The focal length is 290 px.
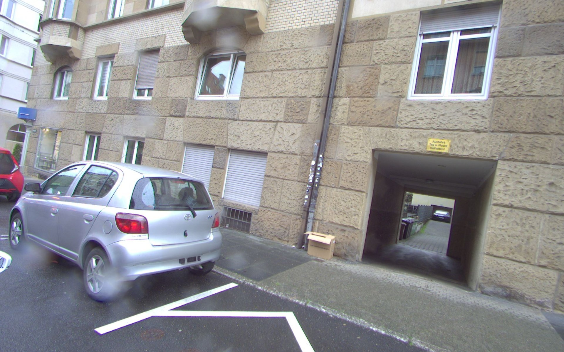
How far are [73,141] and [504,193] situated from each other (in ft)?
50.8

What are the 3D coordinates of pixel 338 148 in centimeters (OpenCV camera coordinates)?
(124, -78, 657)

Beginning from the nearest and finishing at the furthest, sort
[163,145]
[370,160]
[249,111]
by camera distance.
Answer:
[370,160] → [249,111] → [163,145]

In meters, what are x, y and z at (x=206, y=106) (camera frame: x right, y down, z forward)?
(-2.31, -2.26, 8.76)

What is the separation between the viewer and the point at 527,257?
15.7ft

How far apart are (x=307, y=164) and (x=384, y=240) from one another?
660cm

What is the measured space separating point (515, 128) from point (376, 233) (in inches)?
233

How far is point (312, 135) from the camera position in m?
6.92

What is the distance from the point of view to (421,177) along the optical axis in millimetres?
9949

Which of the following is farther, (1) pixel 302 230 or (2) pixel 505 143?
(1) pixel 302 230

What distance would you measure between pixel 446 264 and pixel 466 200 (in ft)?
13.1

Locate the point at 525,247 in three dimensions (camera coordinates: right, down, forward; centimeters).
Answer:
(401, 101, 480)

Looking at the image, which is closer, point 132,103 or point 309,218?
point 309,218

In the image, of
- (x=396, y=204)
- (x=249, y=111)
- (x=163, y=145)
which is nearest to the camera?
(x=249, y=111)

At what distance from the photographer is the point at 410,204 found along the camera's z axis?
38399mm

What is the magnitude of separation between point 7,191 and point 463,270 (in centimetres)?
1395

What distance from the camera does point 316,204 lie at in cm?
669

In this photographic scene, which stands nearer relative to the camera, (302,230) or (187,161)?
(302,230)

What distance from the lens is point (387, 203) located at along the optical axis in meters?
11.2

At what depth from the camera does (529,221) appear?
15.8 ft

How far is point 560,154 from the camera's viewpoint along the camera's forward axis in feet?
15.3

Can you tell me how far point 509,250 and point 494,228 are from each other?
401mm

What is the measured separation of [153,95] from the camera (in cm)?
1022
